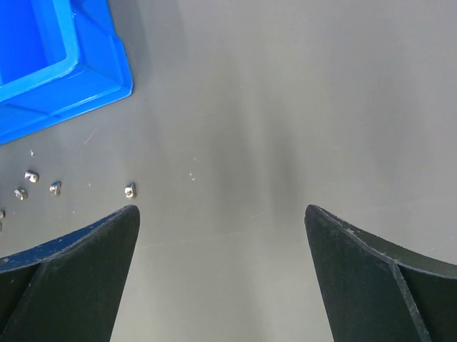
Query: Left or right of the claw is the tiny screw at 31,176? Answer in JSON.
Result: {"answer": "left"}
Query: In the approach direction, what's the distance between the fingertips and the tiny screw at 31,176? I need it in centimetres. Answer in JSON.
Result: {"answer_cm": 10.5}
